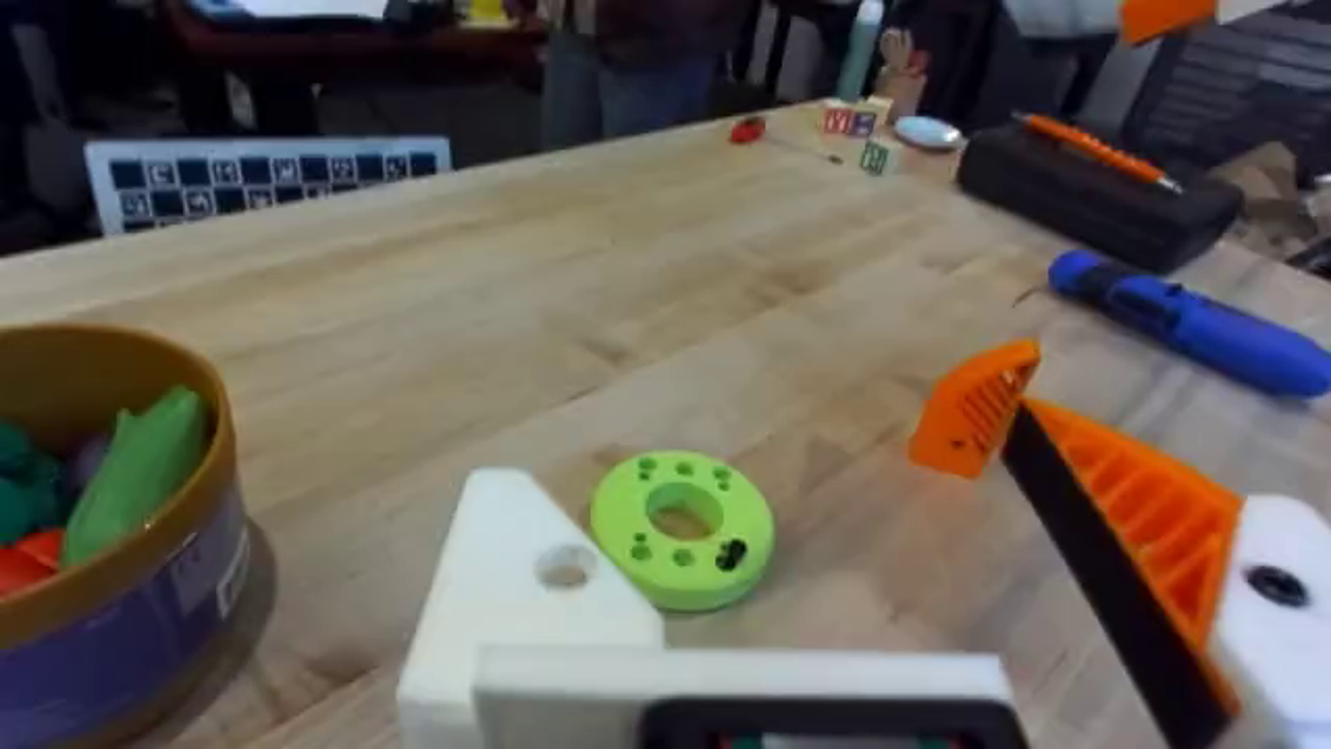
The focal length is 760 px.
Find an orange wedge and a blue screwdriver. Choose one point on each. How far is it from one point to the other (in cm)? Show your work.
Orange wedge: pixel (974, 408), depth ≈ 41.8 cm
Blue screwdriver: pixel (1186, 323), depth ≈ 58.6 cm
Gap across the image ≈ 24.2 cm
Depth gap = 58.6 - 41.8 = 16.8 cm
Distance = √(gap across the image² + depth gap²) = √(24.2² + 16.8²) = 29.5 cm
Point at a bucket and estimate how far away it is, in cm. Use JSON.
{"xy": [144, 612], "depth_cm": 23.7}
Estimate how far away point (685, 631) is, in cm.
33.4
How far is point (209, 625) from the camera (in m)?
0.266
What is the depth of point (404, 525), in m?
0.360
